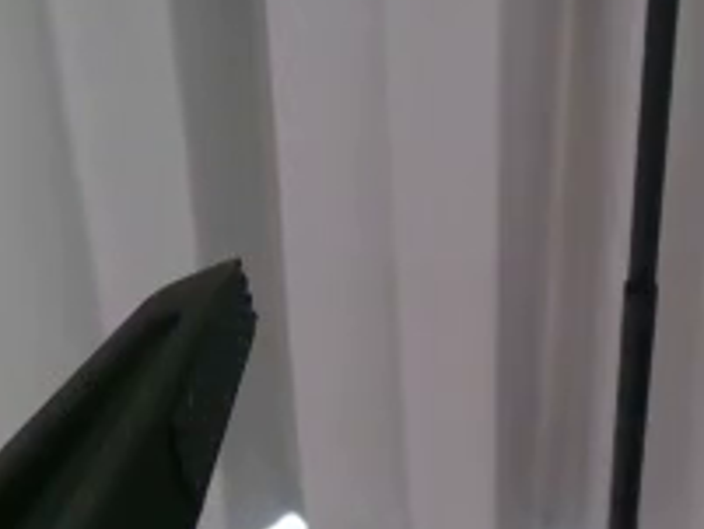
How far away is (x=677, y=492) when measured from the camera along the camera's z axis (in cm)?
140.1

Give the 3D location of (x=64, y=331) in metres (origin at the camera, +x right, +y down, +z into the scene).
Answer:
(-0.352, 0.086, 1.550)

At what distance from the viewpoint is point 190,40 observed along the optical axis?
131.3cm

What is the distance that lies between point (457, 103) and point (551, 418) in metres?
0.425

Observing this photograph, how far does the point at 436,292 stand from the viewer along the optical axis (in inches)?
53.36

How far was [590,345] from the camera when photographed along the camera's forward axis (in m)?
1.348

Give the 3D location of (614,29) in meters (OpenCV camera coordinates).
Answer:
(0.276, -0.249, 1.192)

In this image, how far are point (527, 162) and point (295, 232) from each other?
0.927 feet

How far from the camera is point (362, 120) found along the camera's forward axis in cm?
129.3

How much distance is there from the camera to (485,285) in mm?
1329

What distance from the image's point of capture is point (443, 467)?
145.9cm

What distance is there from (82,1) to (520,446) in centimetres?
71.7

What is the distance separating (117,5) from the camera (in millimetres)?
1314

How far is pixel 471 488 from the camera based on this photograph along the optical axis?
1459 mm

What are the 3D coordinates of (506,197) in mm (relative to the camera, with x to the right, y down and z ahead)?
(174, -75, 1285)
